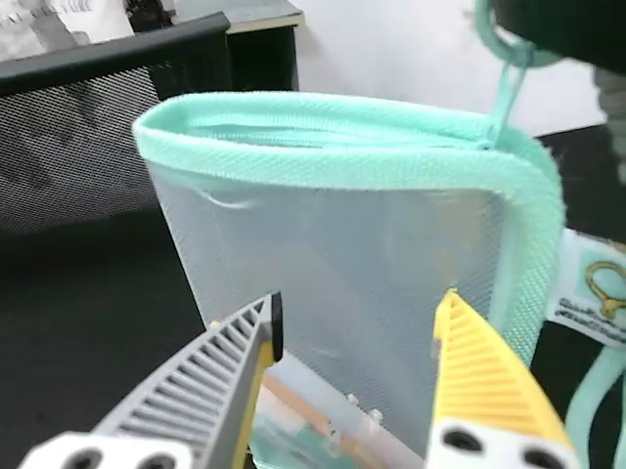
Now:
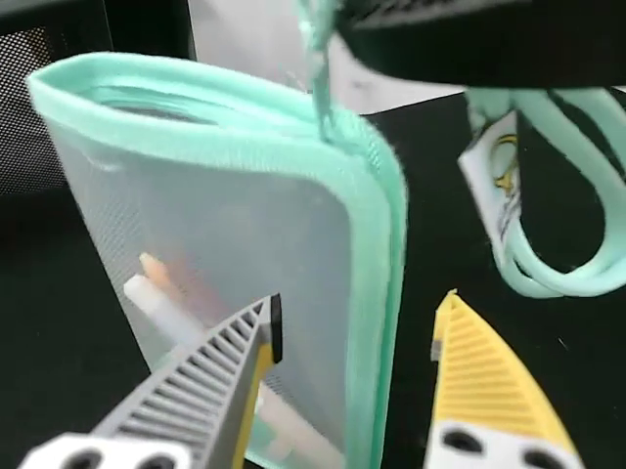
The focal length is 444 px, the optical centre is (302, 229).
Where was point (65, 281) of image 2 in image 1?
[172, 299]
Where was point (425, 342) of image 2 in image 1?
hidden
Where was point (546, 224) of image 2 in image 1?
out of view
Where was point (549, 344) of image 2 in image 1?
out of view
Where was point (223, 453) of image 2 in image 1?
on the gripper
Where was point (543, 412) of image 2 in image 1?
on the gripper
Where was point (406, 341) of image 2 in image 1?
hidden
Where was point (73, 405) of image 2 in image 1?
hidden
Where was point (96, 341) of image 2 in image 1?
hidden
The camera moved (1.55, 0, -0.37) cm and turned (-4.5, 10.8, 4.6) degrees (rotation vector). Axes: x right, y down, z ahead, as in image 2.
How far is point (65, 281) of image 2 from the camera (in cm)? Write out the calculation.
Match in image 1: (172, 299)
Lens distortion: small
Without the rotation = (172, 299) rotated by (4.5, -10.8, -4.6) degrees = (82, 282)
Disparity in x = 82 - 65 = 17 px
Pixels from centre = 82 - 302 = -220 px
Depth = (focal length * move right - pixels from centre * move ahead) / disparity = (444 * 1.55 - (-220) * (-0.37)) / 17 = (688.2 - 81.4) / 17 = 606.8 / 17 = 35.7 cm
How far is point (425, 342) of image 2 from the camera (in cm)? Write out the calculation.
Match in image 1: hidden, so can't triangulate
Estimated depth ~ 31.8 cm
